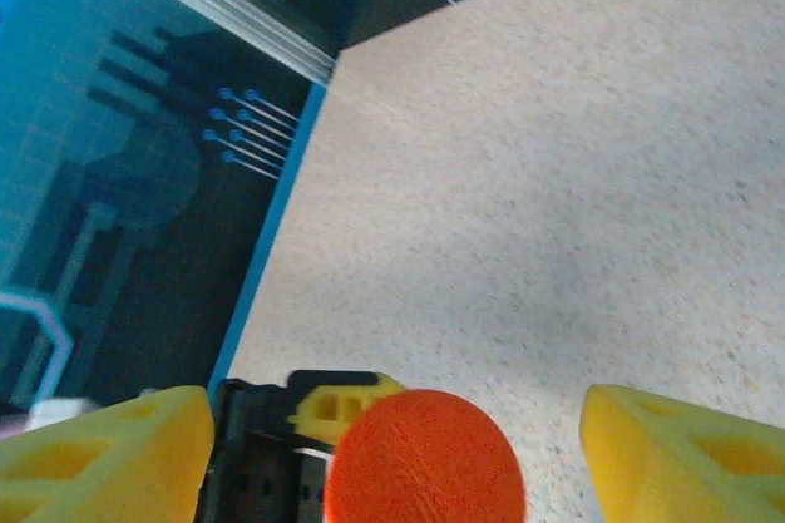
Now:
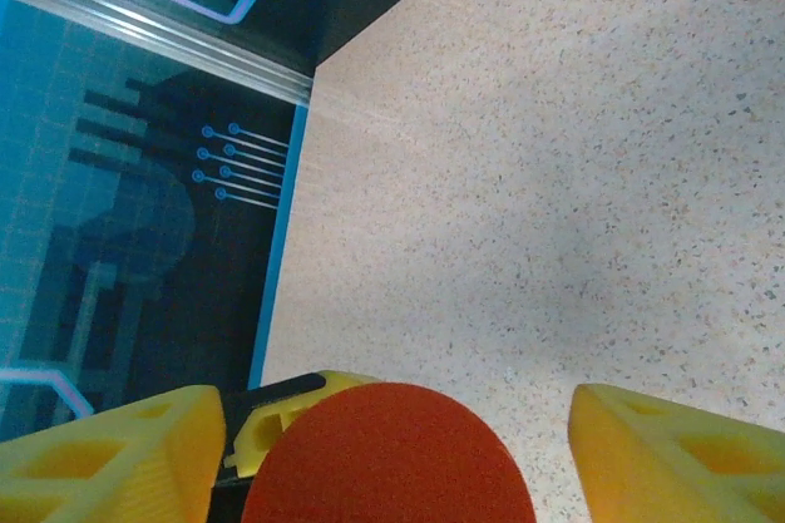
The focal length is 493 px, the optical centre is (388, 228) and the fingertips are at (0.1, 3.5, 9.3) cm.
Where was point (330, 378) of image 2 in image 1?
[383, 379]
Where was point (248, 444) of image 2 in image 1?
[310, 411]
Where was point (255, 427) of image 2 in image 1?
[316, 399]
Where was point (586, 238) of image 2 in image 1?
[582, 276]
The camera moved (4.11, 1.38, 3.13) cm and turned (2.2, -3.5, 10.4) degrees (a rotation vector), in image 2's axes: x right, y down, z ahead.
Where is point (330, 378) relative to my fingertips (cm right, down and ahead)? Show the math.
Same point in image 1: (383, 379)
Lens distortion: small
Corrected for the turn = (383, 379) rotated by (-2.2, 3.5, -10.4) degrees = (443, 396)
Shift in x = 443 - 330 = 113 px
Pixels from centre = 443 - 388 = 55 px
Depth = (focal length × move right - pixels from centre × move ahead) / shift = (493 × 4.11 - 55 × 3.13) / 113 = (2026.23 - 172.15) / 113 = 1854.08 / 113 = 16.4 cm
Right of the camera = (x - centre x) × depth / focal length = (330 - 388) × 16.4 / 493 = -1.9 cm
Down from the camera = (y - centre y) × depth / focal length = (378 - 228) × 16.4 / 493 = 5.0 cm
Offset = (right, down, depth) - fingertips = (-1.9, 5.0, 16.4) - (0.1, 3.5, 9.3) = (-2.0, 1.5, 7.1) cm
If I closed now, would that point be between the fingertips? no
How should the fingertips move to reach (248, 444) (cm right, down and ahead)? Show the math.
Same point in image 1: (310, 411)
Lens distortion: small
Corrected for the turn = (310, 411) rotated by (-2.2, 3.5, -10.4) degrees = (376, 440)
Shift in x = 376 - 248 = 128 px
Pixels from centre = 376 - 388 = -12 px
Depth = (focal length × move right - pixels from centre × move ahead) / shift = (493 × 4.11 - (-12) × 3.13) / 128 = (2026.23 - (-37.56)) / 128 = 2063.79 / 128 = 16.1 cm
Right of the camera = (x - centre x) × depth / focal length = (248 - 388) × 16.1 / 493 = -4.6 cm
Down from the camera = (y - centre y) × depth / focal length = (444 - 228) × 16.1 / 493 = 7.1 cm
Offset = (right, down, depth) - fingertips = (-4.6, 7.1, 16.1) - (0.1, 3.5, 9.3) = (-4.7, 3.6, 6.8) cm
If I closed now, would that point be between the fingertips? no
